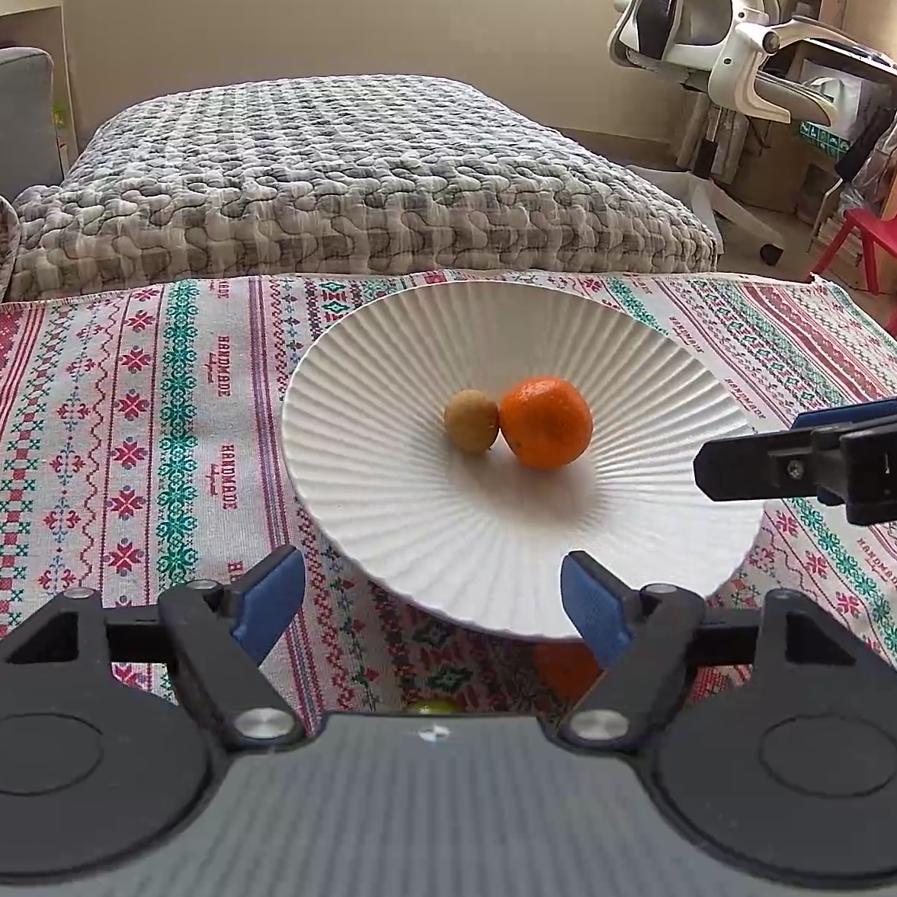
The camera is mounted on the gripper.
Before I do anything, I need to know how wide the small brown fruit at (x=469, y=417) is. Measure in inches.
1.0 in
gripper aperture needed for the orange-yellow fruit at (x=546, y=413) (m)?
0.039 m
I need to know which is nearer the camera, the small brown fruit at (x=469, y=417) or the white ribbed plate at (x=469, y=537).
the white ribbed plate
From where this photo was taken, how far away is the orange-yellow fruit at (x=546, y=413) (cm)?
24.1 cm
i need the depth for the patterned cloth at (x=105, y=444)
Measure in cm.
24.0 cm
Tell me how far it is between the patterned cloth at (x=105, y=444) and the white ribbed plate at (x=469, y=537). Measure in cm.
17.6 cm
